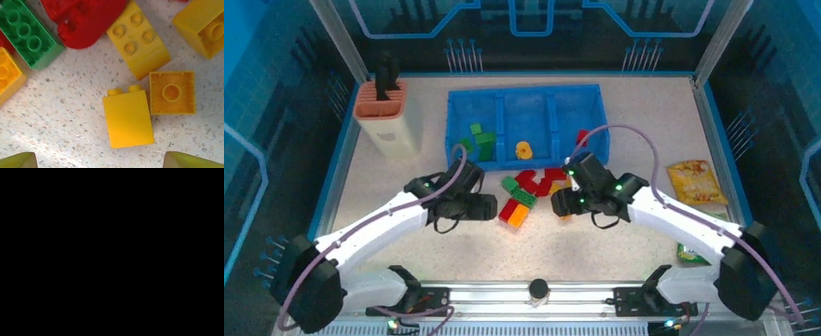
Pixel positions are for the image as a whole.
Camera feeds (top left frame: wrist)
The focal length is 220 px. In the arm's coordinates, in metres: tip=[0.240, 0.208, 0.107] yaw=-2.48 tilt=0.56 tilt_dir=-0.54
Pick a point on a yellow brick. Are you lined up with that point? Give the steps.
Yellow brick: pixel (129, 116)
Going straight down, the gripper lands at: (119, 135)
Offset right in the image: about 0.007 m
Offset up in the image: about 0.014 m
Image right, in the arm's axes = (cos(yaw), sin(yaw)) = (cos(-2.48), sin(-2.48)) = (-0.789, -0.614)
Image up, in the arm's axes = (-sin(yaw), cos(yaw)) = (0.614, -0.789)
Move = offset right * image right + offset up * image up = 0.007 * (-0.789, -0.614) + 0.014 * (0.614, -0.789) = (0.003, -0.015) m
Goal = tip + move = (0.240, 0.208) + (0.003, -0.015) = (0.243, 0.193) m
Distance to move = sqrt(0.003^2 + (-0.015)^2) = 0.015 m
Lined up (within 0.02 m)? 0.015 < 0.02, so yes
